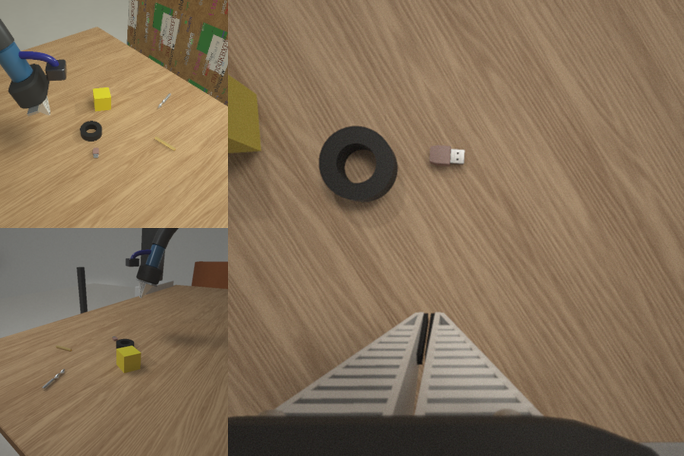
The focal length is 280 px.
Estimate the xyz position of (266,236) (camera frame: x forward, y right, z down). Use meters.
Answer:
(0.239, -0.164, 0.007)

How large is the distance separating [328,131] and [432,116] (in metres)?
0.092

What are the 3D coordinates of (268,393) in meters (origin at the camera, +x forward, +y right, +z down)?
(0.240, -0.163, 0.144)

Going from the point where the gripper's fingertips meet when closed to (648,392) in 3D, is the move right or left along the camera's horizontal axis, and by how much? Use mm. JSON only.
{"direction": "right", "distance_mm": 185}

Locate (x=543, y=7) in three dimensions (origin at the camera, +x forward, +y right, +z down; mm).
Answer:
(246, 78, -197)

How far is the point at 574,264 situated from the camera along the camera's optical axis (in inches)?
9.79

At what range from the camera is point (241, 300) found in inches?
9.41

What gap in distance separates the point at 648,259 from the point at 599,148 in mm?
110

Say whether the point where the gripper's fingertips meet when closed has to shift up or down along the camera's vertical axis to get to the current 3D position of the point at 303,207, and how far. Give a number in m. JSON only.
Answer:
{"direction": "up", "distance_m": 0.050}

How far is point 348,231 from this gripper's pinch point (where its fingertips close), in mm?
169

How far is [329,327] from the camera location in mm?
242

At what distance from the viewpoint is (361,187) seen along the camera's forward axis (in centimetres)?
22.3

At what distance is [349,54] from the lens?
0.790 feet

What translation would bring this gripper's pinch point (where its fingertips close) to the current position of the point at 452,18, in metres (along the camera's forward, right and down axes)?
(0.145, 0.006, -0.216)

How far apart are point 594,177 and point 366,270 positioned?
0.721 feet

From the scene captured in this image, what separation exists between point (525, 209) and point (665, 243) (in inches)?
5.19

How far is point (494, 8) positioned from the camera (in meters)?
0.245

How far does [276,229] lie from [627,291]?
31.7cm

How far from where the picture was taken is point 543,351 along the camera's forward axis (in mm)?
248

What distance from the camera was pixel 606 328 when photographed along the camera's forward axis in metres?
0.250

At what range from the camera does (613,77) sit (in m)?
0.249

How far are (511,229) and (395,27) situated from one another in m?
0.205
